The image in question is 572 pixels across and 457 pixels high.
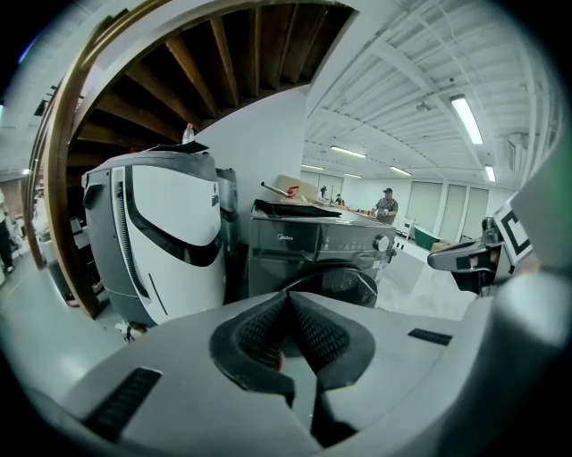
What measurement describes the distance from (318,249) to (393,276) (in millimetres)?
2461

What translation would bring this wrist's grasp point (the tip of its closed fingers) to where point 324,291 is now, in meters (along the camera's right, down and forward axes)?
(0.126, 0.185, 0.340)

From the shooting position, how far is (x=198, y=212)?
53.6 centimetres

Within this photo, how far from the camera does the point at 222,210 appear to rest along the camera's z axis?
120.0 centimetres

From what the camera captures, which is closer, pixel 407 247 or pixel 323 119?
pixel 407 247

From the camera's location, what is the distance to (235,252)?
58.43 inches

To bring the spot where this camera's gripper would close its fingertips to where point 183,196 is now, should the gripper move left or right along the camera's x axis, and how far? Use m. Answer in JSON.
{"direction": "left", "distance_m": 0.421}

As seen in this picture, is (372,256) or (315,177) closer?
(372,256)

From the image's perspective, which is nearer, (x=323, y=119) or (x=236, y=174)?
(x=236, y=174)

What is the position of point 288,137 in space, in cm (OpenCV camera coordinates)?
(1.0, -132.3, 183.7)

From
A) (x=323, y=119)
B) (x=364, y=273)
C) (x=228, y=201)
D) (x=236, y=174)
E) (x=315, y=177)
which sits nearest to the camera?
(x=364, y=273)

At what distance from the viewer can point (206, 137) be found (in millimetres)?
1461

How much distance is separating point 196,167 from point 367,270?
2.882 feet

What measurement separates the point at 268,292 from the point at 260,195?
1623 millimetres

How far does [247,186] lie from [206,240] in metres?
1.385

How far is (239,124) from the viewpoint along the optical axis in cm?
154.7

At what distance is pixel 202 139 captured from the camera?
4.759ft

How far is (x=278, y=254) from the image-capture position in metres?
0.439

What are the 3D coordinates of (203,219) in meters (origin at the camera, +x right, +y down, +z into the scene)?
(-0.391, -0.029, 0.570)

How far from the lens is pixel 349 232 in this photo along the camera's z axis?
0.467 metres

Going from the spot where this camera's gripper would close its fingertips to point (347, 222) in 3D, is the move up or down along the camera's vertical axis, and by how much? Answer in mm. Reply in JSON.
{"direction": "up", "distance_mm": 64}

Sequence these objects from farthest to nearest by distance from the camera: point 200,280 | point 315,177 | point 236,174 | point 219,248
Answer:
point 315,177, point 236,174, point 219,248, point 200,280

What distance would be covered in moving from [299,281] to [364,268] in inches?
11.75

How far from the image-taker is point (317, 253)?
45.8 cm

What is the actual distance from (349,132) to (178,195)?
13.424 ft

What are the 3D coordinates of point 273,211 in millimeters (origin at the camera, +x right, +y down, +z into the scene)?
(-48, -48, 478)

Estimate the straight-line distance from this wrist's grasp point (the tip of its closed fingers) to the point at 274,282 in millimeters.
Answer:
394
